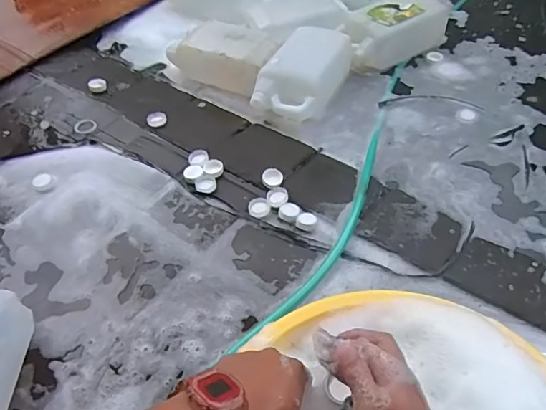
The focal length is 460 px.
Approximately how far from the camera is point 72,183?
3.646 ft

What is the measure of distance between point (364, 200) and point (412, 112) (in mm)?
384

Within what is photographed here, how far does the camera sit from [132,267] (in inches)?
36.19

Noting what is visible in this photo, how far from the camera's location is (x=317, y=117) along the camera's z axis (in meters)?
1.245

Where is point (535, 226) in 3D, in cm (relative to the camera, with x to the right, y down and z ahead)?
(56.2, 4.6, 95.7)

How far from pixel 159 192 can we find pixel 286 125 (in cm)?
38.9

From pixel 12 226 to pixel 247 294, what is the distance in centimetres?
57.0

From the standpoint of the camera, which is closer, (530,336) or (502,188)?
(530,336)

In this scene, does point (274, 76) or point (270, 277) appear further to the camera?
point (274, 76)

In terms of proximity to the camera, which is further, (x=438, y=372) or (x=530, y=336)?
(x=530, y=336)

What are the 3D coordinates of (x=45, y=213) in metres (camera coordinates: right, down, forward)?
(-0.511, 0.021, 1.047)

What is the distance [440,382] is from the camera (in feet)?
1.821

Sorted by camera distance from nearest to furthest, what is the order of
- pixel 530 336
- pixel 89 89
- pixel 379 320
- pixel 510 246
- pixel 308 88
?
pixel 379 320 → pixel 530 336 → pixel 510 246 → pixel 308 88 → pixel 89 89

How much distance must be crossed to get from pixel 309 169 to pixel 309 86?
0.234m

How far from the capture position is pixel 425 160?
1104 millimetres

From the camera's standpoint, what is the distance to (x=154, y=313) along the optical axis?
846 millimetres

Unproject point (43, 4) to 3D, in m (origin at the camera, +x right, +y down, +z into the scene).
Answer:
(-0.837, -0.726, 1.760)

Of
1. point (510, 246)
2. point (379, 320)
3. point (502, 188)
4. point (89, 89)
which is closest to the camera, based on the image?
point (379, 320)

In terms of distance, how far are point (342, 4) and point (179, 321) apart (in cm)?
112.2

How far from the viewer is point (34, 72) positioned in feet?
4.744

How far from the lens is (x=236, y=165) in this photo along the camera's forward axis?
1098mm

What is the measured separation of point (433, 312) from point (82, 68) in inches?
51.51

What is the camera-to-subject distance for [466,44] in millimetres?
1458
